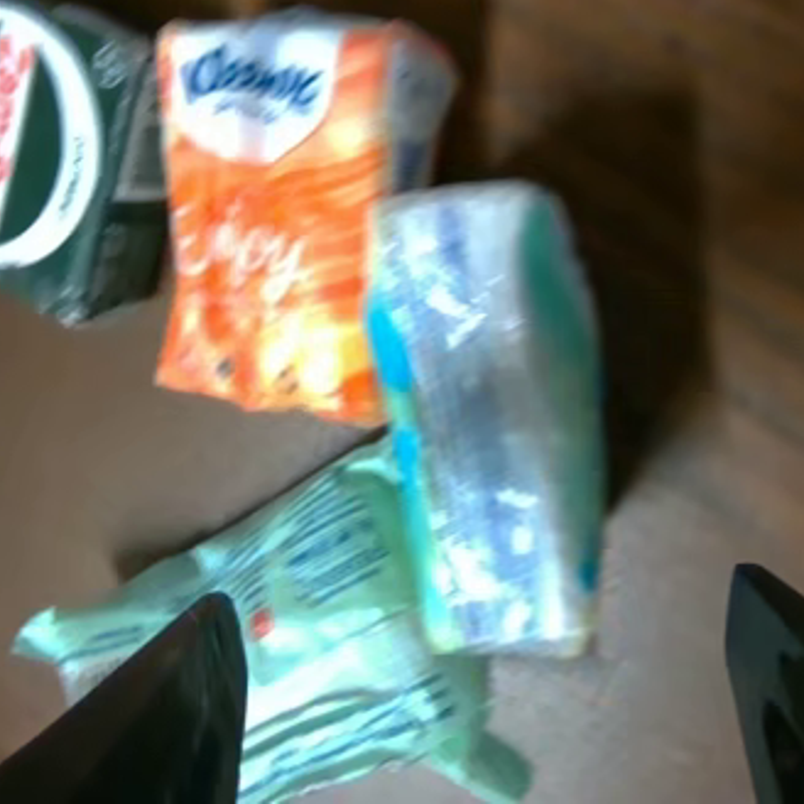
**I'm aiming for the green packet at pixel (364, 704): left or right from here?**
Left

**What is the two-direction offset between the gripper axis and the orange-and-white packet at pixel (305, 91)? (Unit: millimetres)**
Left 29 mm, then up 55 mm

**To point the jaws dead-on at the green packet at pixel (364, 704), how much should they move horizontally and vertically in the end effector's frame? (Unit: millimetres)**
Left 19 mm, then down 53 mm

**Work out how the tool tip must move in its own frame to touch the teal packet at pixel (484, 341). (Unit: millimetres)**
Right 3 mm, then up 23 mm, then forward 41 mm

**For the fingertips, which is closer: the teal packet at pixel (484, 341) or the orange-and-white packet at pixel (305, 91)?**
The teal packet

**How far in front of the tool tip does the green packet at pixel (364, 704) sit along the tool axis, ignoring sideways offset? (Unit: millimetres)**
39 mm

